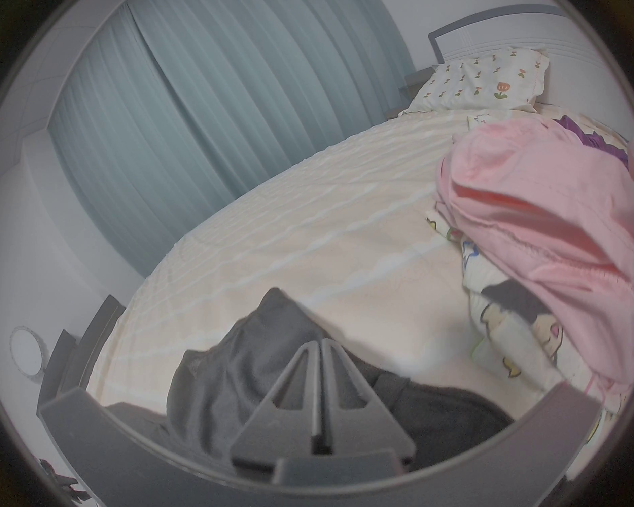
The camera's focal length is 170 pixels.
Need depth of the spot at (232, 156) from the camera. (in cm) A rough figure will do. approximately 105 centimeters
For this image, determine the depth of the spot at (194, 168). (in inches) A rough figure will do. approximately 41 inches
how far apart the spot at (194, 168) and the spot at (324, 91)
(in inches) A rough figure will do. approximately 42 inches
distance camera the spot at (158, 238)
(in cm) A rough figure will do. approximately 134 centimeters
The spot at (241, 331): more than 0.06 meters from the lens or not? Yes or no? yes
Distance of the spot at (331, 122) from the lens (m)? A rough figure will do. approximately 1.00 meters
